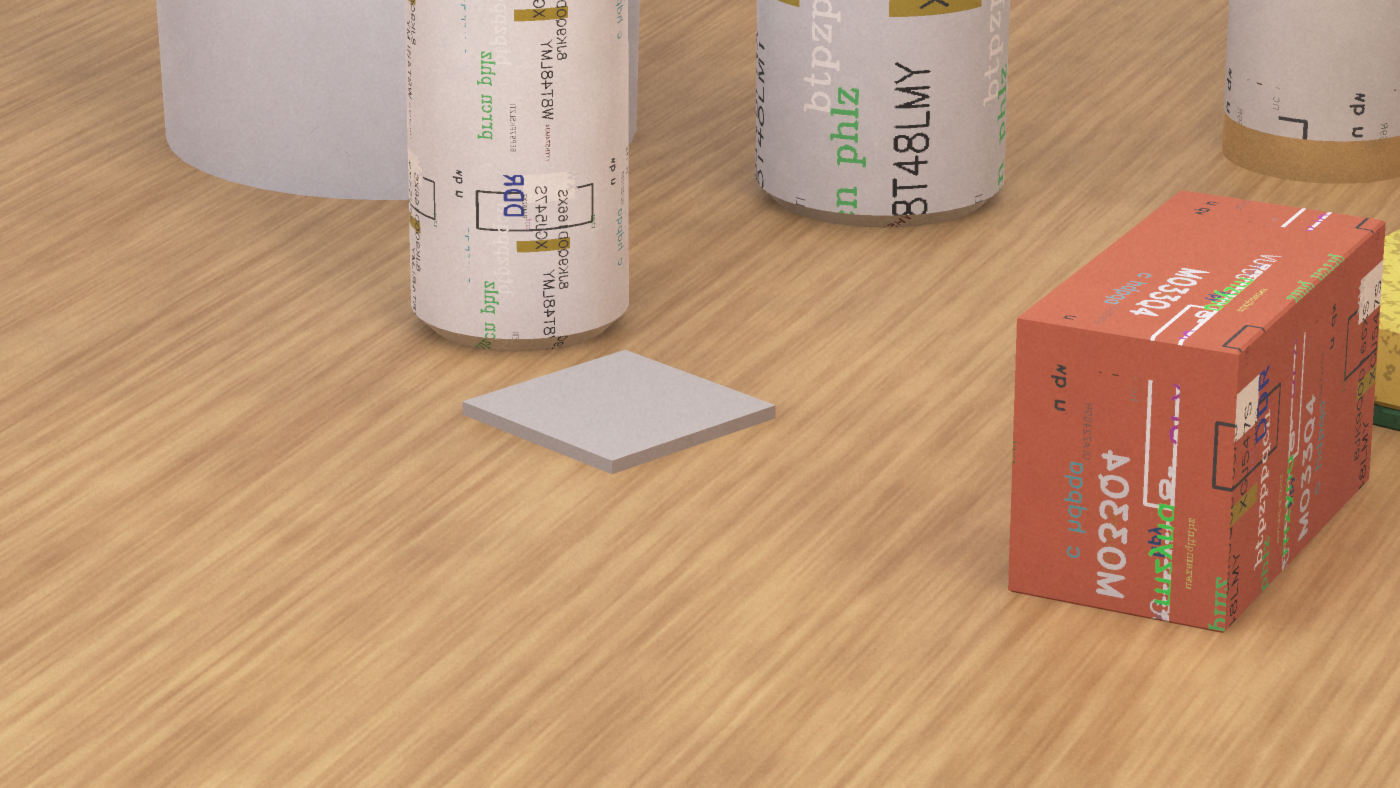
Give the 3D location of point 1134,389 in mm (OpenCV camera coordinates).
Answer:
(109, -1, 1046)

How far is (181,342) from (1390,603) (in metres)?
0.387

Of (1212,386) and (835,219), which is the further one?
(835,219)

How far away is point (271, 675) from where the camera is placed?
1031mm

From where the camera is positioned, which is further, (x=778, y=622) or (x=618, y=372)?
(x=618, y=372)

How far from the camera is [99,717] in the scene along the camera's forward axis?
100.8 centimetres

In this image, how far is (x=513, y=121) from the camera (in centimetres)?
121.9

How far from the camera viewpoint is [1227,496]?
104.4 cm

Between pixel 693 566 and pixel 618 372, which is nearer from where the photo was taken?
pixel 693 566

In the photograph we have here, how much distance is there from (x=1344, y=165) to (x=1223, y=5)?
0.228 m

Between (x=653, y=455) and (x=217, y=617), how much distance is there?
0.156 meters

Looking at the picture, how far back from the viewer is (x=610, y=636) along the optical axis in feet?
3.458

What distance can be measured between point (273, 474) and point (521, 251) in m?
0.120

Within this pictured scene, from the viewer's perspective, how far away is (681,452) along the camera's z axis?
1173 millimetres

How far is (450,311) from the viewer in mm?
1247

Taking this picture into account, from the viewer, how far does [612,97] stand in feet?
4.049

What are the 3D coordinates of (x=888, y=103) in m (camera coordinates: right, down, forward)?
(0.061, -0.094, 1.342)
